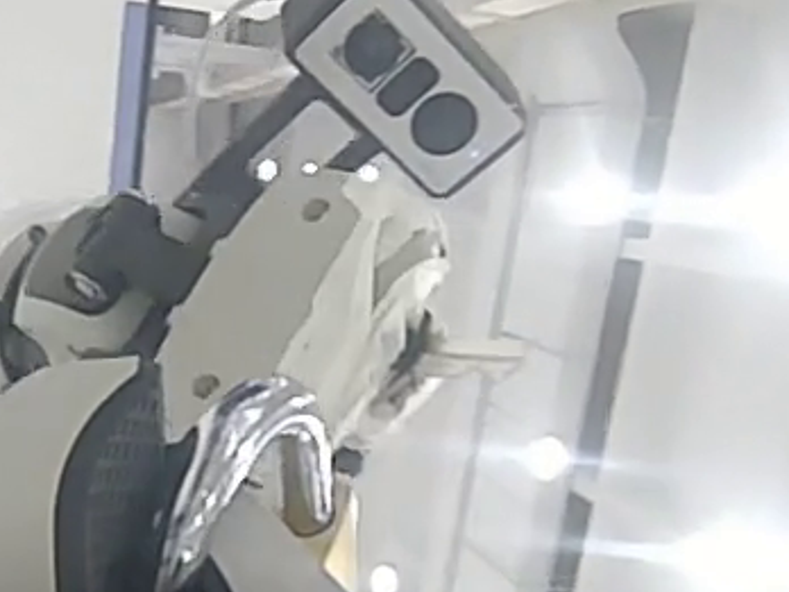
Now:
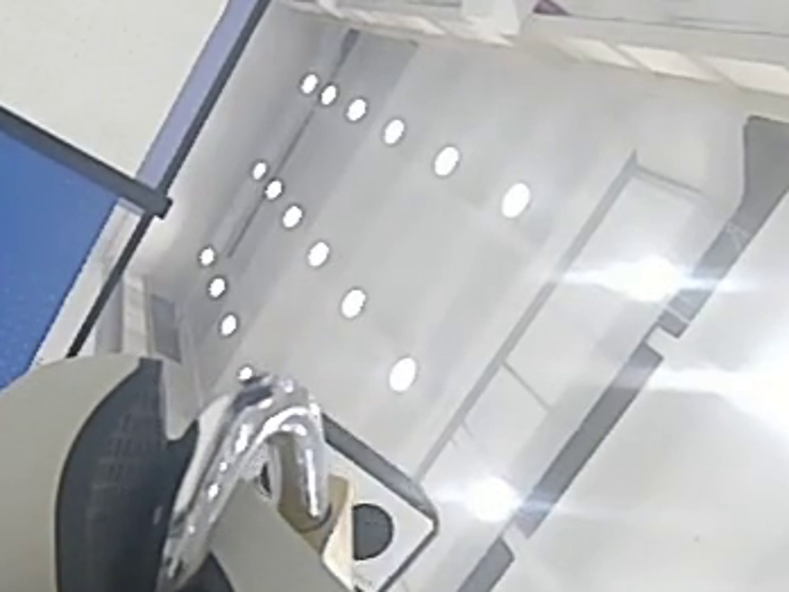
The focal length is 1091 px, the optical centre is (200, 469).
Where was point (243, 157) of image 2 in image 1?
hidden
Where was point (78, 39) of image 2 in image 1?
[14, 190]
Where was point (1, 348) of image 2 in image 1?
hidden
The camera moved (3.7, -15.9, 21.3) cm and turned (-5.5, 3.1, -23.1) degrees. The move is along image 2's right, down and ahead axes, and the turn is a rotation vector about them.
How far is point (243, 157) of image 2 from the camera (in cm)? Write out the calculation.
In image 1: hidden, so can't triangulate
Estimated depth ≈ 738.1 cm
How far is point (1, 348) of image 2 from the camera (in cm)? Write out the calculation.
In image 1: hidden, so can't triangulate
Estimated depth ≈ 322.8 cm
